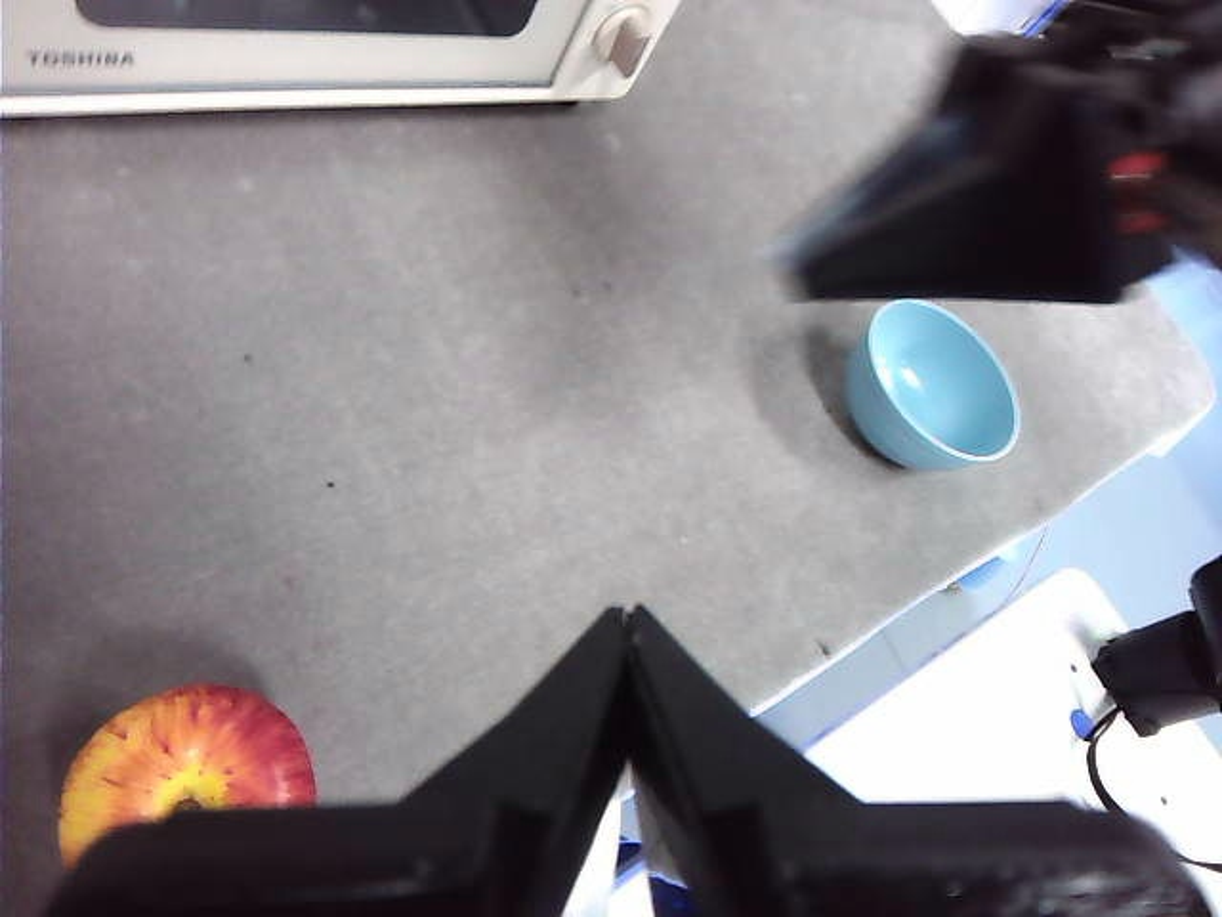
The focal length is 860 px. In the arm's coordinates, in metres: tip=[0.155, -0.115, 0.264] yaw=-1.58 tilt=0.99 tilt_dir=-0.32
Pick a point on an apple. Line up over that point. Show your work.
Apple: pixel (186, 763)
Spot straight below the gripper: (335, 879)
Error right in the picture ≈ -0.058 m
Error up in the picture ≈ 0.021 m
Picture right, in the arm's axes = (cos(yaw), sin(yaw)) = (cos(-1.58), sin(-1.58)) = (-0.009, -1.000)
Picture up, in the arm's axes = (-sin(yaw), cos(yaw)) = (1.000, -0.009)
Move = error right × picture right + error up × picture up = -0.058 × (-0.009, -1.000) + 0.021 × (1.000, -0.009) = (0.022, 0.058) m
Goal = tip + move = (0.155, -0.115) + (0.022, 0.058) = (0.177, -0.057) m
Distance to move = √(0.022² + 0.058²) = 0.062 m
Lined up to begin with (within 0.02 m)? 0.062 ≥ 0.02, so no
